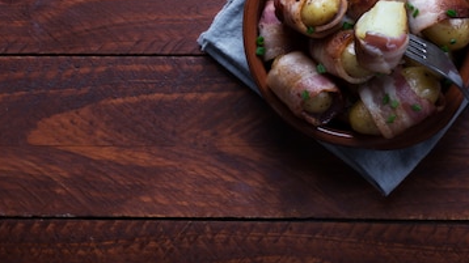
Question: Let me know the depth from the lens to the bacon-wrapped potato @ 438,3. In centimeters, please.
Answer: ~77.3 cm

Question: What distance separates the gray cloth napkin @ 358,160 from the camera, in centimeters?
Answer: ~86.0 cm

